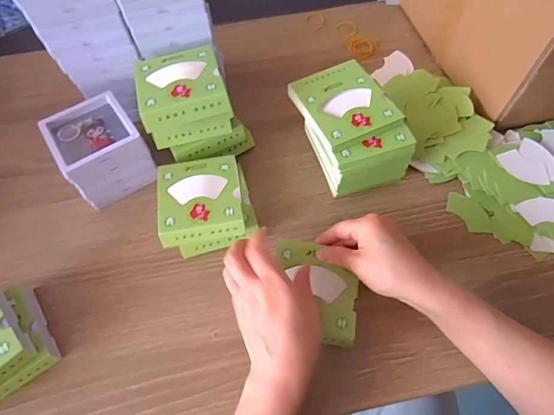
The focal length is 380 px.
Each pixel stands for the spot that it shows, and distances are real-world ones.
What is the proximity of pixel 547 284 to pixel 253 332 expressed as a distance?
32.4cm

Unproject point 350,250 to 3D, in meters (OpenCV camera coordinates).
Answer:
(0.074, 0.043, 0.376)

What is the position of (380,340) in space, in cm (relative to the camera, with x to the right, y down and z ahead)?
(10.6, 13.5, 38.3)

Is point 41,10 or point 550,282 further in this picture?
point 550,282

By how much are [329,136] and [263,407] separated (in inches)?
10.44

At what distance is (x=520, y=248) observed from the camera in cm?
42.4

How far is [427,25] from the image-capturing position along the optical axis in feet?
1.879

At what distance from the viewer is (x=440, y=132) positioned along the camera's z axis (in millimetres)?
474

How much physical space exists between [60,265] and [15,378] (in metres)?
0.120

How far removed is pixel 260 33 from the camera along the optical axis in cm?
61.4

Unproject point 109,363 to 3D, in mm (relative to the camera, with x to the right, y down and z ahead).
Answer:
(-168, 156, 377)

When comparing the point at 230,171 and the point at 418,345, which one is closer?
the point at 418,345

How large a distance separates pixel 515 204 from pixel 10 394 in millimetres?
566

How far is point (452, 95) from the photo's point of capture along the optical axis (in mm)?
498

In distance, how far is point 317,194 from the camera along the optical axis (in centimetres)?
46.5

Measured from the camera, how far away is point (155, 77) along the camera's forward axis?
15.88 inches

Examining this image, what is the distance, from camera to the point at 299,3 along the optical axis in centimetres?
71.9

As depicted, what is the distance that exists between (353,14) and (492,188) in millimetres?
377

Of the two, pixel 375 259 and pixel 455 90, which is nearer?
pixel 375 259

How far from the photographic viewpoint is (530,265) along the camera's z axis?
0.418 meters

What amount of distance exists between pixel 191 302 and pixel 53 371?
14.7 centimetres

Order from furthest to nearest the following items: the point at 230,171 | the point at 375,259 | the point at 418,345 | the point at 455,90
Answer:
the point at 455,90, the point at 230,171, the point at 418,345, the point at 375,259

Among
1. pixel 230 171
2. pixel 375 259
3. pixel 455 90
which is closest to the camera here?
pixel 375 259
